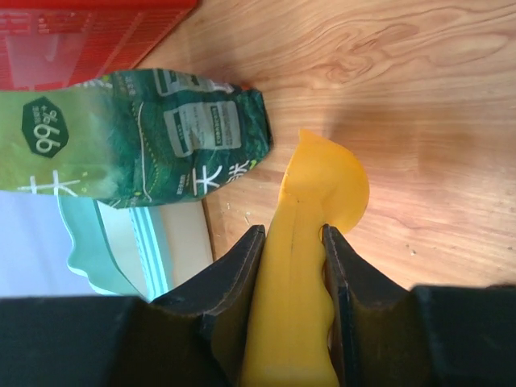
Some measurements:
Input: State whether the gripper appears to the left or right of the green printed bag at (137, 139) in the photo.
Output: Right
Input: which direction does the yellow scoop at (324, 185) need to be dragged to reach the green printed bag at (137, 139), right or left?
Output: Left
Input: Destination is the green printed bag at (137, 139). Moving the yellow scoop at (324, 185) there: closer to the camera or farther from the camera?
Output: Farther
